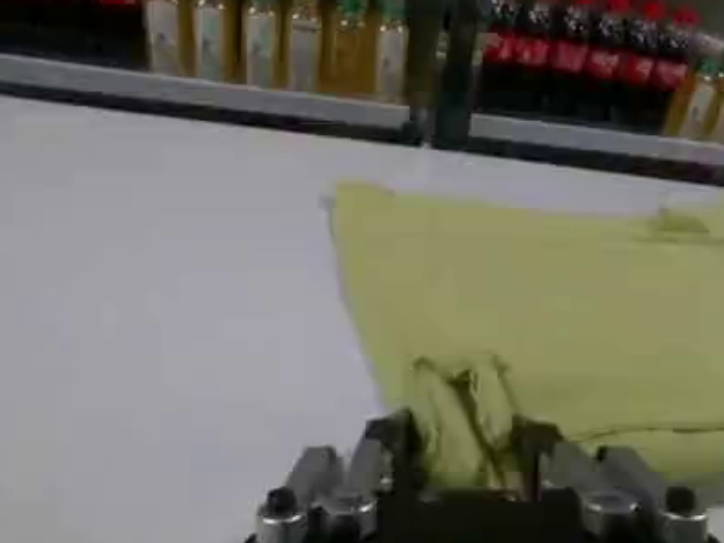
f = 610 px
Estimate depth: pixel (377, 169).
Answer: 51.6 centimeters.
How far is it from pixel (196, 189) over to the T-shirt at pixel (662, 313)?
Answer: 30.9 centimeters.
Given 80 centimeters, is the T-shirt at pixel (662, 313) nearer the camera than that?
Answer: Yes.
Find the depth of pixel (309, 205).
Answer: 42.3 centimeters.
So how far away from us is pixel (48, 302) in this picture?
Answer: 28.3 centimeters.
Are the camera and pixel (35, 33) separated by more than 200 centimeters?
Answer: No.
